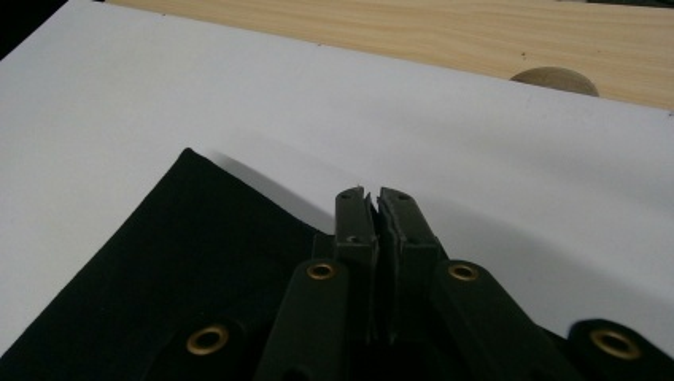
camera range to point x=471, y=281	0.07m.
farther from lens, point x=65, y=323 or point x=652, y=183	Point x=65, y=323.
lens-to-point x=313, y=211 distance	0.18m.
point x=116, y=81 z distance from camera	0.31m.
